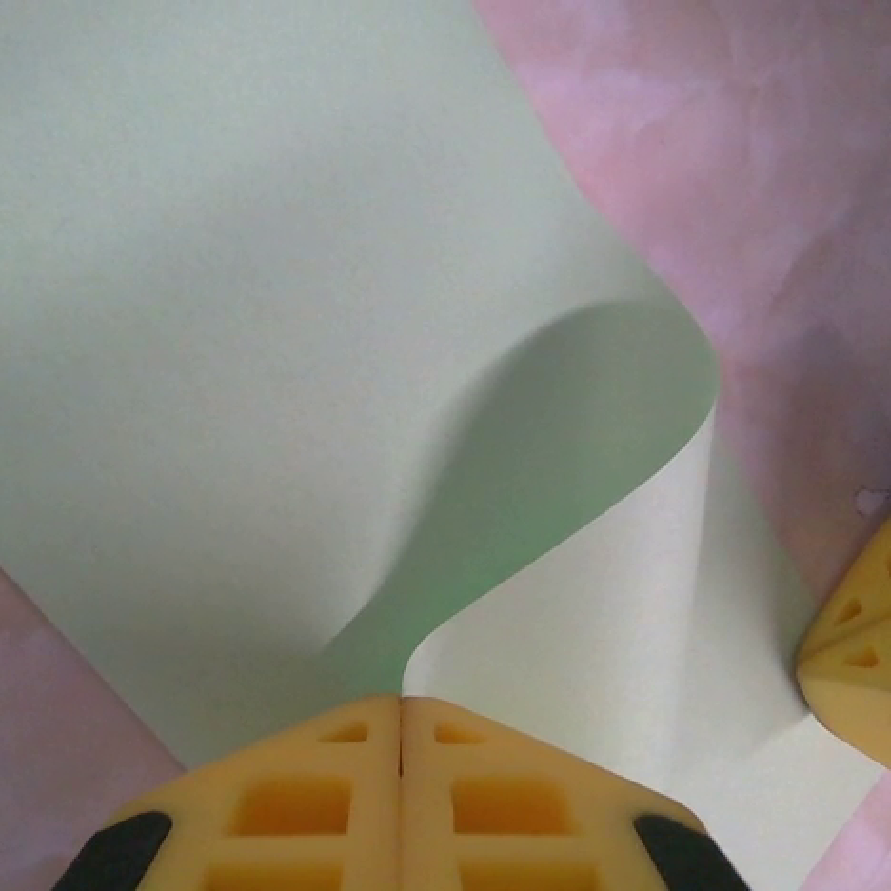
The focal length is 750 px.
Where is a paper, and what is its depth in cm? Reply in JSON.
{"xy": [181, 284], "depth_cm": 9.5}
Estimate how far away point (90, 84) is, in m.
0.090
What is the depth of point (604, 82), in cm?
12.0
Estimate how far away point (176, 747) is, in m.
0.094
